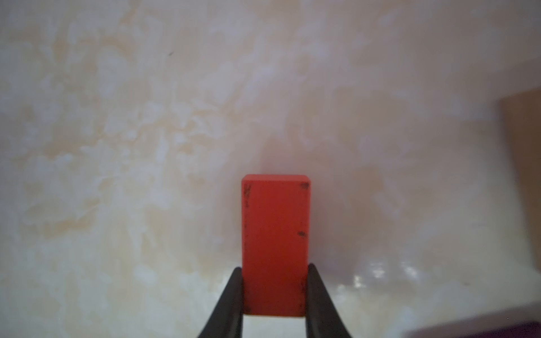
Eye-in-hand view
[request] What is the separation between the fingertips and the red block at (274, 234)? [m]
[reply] approximately 0.032 metres
